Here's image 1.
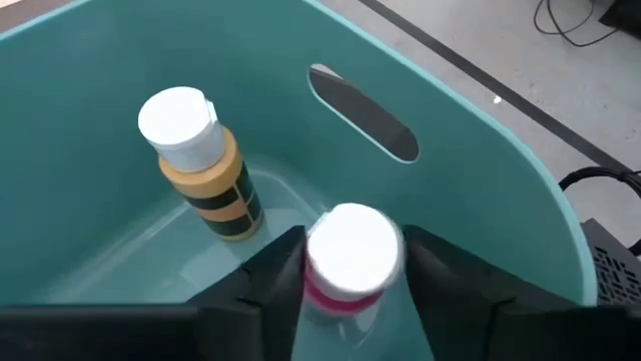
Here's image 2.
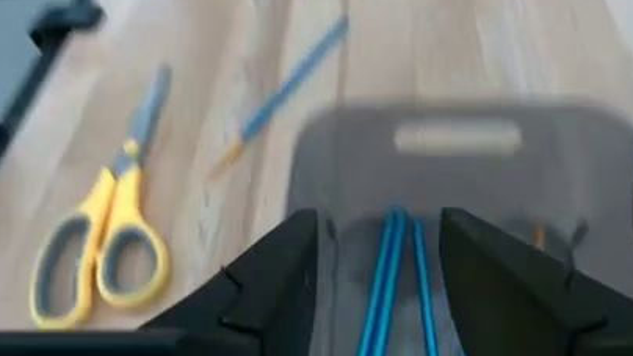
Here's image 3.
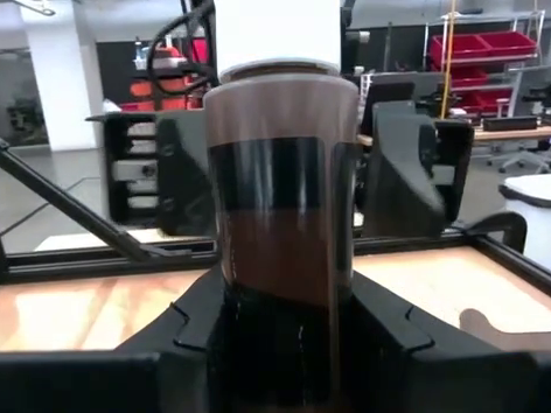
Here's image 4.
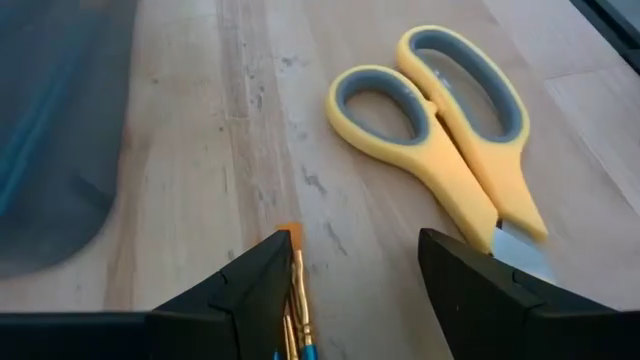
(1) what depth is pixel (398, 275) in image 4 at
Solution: about 10.1 cm
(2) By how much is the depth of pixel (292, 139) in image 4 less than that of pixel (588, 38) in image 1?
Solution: 141.9 cm
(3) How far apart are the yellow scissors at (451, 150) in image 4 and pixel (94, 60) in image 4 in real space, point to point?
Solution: about 15.4 cm
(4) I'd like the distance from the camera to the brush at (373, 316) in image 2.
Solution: about 25.0 cm
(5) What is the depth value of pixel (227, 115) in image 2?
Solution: about 34.0 cm
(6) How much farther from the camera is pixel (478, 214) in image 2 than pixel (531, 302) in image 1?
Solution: 21.1 cm
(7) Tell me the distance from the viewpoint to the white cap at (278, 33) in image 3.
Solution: about 8.0 cm
